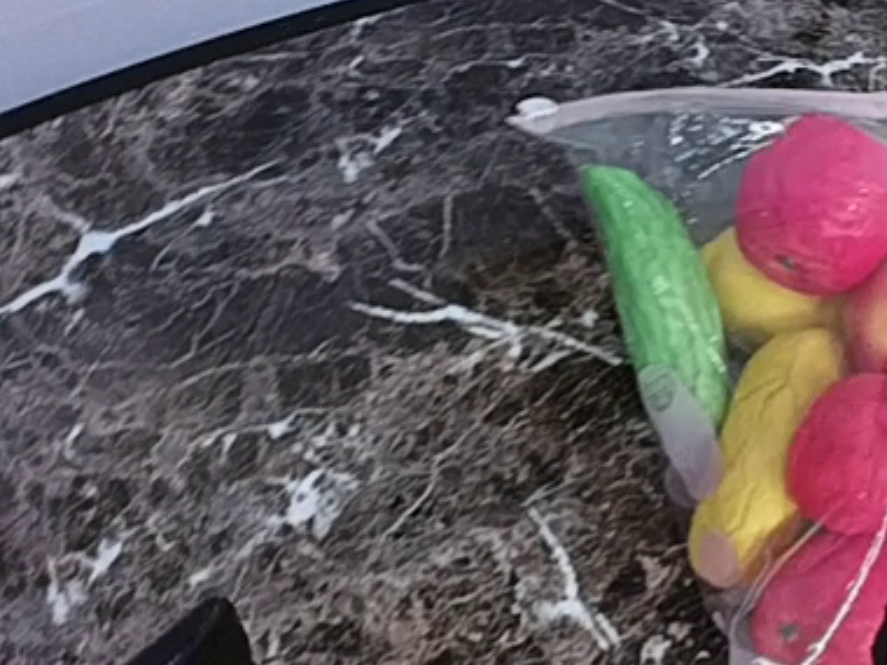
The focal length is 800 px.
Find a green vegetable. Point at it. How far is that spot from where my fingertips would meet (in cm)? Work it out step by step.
Where the fingertips would meet: pixel (569, 647), depth ≈ 9.2 cm
Green vegetable: pixel (659, 283), depth ≈ 33.6 cm
Forward = object depth - fingertip depth = 33.6 - 9.2 = 24.4 cm
Right of the fingertips ≈ 4.4 cm
Down from the fingertips ≈ -2.9 cm
Total distance = √(forward² + right² + down²) = √(24.4² + 4.4² + (-2.9)²) = 25.0 cm
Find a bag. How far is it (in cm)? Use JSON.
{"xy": [846, 416], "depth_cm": 28.3}
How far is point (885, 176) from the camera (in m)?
0.309
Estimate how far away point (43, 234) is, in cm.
33.6
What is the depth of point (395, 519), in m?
0.314
